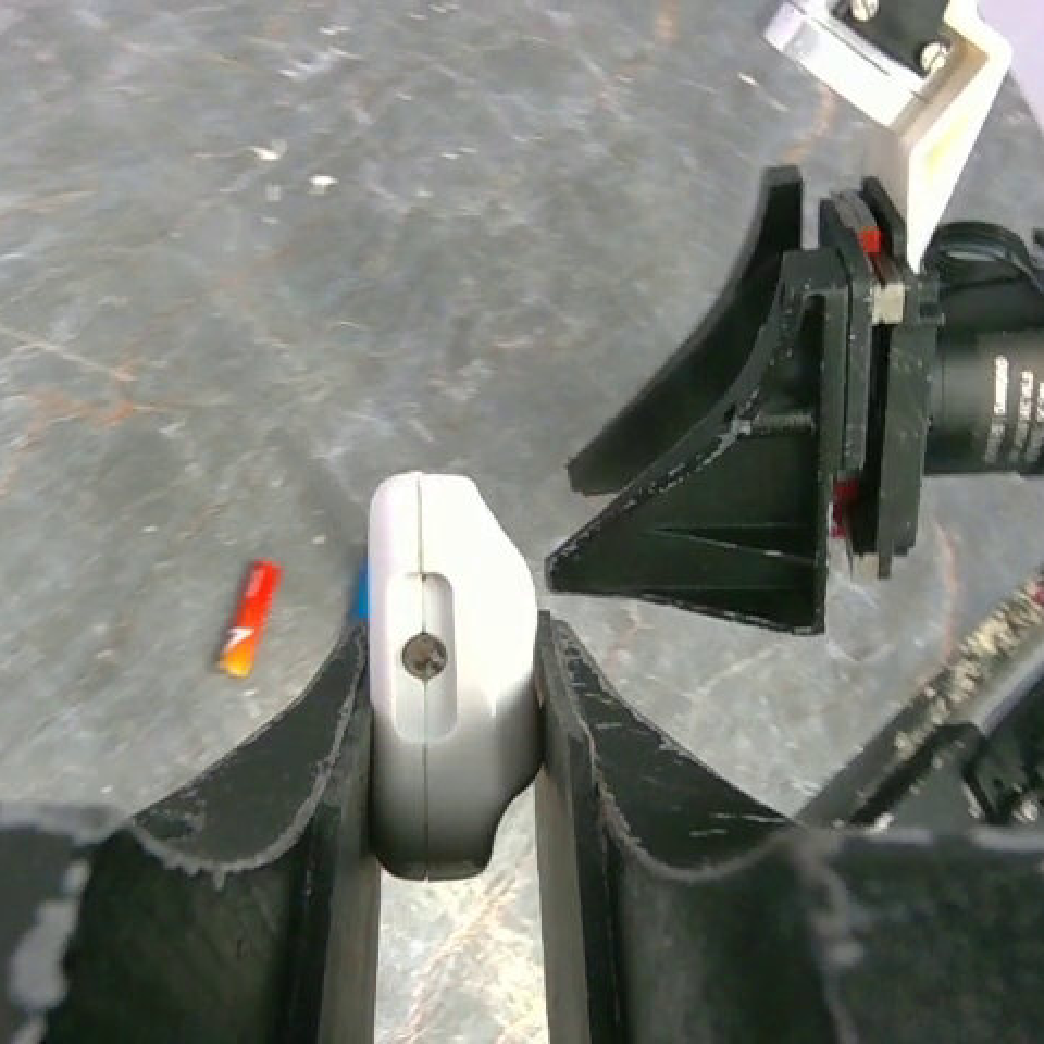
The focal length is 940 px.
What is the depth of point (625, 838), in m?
0.071
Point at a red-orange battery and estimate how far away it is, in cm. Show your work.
Location: (262, 581)
Edge pixels: (231, 675), (269, 561)
Apparent span = √((269 - 231)² + (675 - 561)²) = 120 px
Real span ≈ 4.4 cm
Distance from the camera = focal length × real span / apparent span = 940 × 4.4 / 120 = 34.5 cm
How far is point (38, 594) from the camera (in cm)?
32.2
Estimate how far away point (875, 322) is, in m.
0.213
